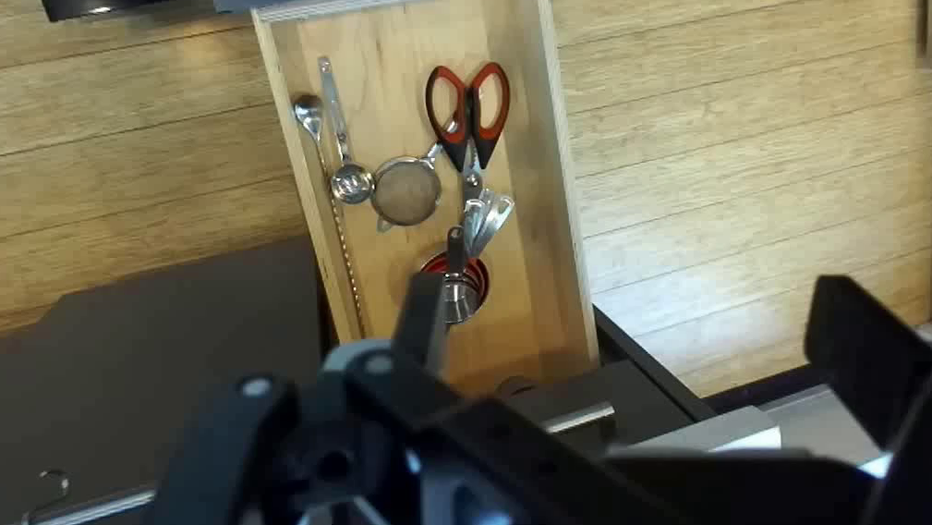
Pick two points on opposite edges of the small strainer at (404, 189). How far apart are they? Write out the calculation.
Actual span ≈ 7.5 cm
Opposite edges: (371, 199), (439, 180)
Span in the image = √((439 - 371)² + (199 - 180)²) = 71 px
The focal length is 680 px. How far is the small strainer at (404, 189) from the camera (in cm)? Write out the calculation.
Distance = focal length · actual span / span in the image = 680 · 7.5 / 71 = 71.8 cm
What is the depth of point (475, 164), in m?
0.748
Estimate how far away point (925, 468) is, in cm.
8.6
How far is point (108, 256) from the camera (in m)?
1.272
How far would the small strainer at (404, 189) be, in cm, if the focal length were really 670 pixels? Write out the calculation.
Distance = focal length · actual span / span in the image = 670 · 7.5 / 71 = 70.8 cm
